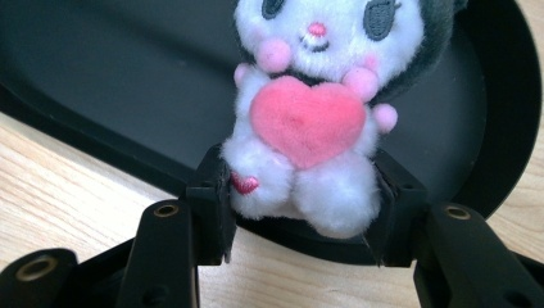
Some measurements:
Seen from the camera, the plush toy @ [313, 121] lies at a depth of 0.069 meters.
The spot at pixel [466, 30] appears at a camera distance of 0.148 meters.
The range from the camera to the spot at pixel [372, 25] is 0.069 meters.
